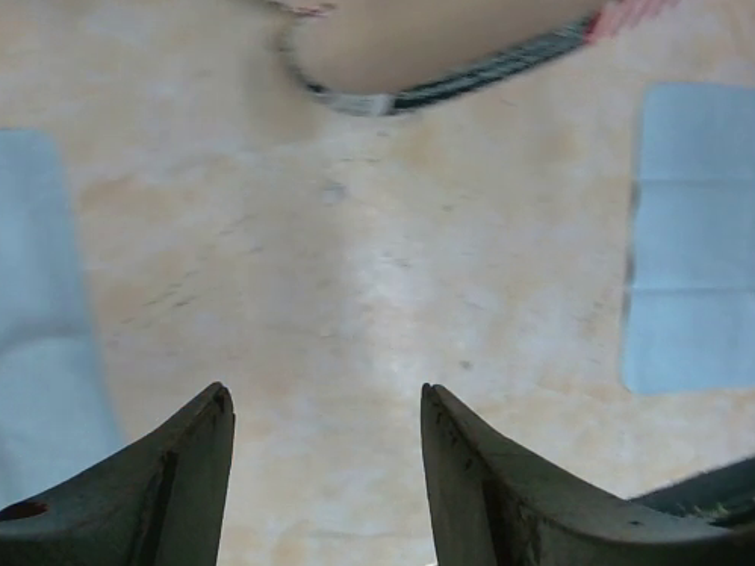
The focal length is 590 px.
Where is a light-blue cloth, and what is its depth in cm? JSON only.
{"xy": [714, 292], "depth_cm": 27.4}
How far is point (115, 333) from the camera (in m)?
0.208
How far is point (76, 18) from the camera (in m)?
0.191
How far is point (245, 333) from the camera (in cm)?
22.0
